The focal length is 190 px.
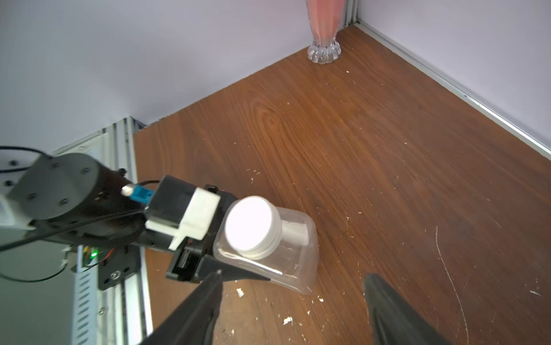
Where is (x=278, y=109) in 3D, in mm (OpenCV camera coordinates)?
(-15, -146, 469)

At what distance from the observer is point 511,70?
13.74 inches

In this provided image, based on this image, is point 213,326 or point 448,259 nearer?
point 213,326

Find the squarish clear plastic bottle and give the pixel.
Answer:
(298, 242)

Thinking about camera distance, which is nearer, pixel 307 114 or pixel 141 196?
pixel 141 196

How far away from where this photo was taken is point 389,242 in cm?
30.9

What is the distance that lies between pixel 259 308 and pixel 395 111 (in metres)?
0.446

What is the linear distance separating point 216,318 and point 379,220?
11.98 inches

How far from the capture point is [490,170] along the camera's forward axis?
13.59 inches

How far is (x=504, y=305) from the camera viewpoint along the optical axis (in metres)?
0.259

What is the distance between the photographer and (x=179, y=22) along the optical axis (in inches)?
16.74

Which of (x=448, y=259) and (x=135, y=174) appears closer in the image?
(x=448, y=259)

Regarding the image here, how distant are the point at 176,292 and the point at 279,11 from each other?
2.044 ft

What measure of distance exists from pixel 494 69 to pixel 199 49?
2.065 feet

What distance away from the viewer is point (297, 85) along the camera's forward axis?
1.641ft

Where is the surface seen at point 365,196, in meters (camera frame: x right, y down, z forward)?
(0.144, 0.037, 0.347)

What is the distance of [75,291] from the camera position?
33.3 centimetres

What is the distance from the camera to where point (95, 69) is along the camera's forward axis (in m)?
0.418
